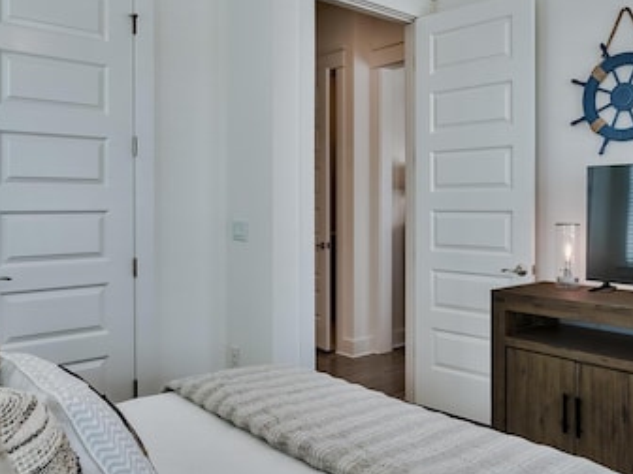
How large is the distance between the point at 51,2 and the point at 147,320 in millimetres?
1615

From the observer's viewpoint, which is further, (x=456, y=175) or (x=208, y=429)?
(x=456, y=175)

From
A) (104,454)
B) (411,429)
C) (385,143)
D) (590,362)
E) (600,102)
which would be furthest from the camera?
(385,143)

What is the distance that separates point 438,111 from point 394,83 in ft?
4.84

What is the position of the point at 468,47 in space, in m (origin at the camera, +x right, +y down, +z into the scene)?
(0.88, -1.10, 3.23)

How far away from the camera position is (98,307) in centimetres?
309

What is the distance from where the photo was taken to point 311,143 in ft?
10.4

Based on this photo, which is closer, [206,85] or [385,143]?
[206,85]

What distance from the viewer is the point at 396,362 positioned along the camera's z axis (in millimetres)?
4607

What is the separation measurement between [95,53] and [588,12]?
8.24ft

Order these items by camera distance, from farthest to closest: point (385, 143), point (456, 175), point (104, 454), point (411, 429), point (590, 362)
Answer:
point (385, 143)
point (456, 175)
point (590, 362)
point (411, 429)
point (104, 454)

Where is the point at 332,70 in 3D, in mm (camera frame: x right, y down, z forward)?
(151, -1430, 4939)

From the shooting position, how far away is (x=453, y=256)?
3355 millimetres

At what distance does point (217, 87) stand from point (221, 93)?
42 millimetres

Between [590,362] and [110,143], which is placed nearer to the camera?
[590,362]

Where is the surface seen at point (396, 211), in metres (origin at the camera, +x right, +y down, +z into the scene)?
(0.69, -0.22, 4.90)

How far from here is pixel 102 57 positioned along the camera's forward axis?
3017mm

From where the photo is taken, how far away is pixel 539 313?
2.51 meters

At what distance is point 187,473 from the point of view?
143cm

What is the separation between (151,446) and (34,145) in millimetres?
1821

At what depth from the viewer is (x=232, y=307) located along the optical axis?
3340 mm

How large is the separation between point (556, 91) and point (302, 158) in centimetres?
143

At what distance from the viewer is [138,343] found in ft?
10.5
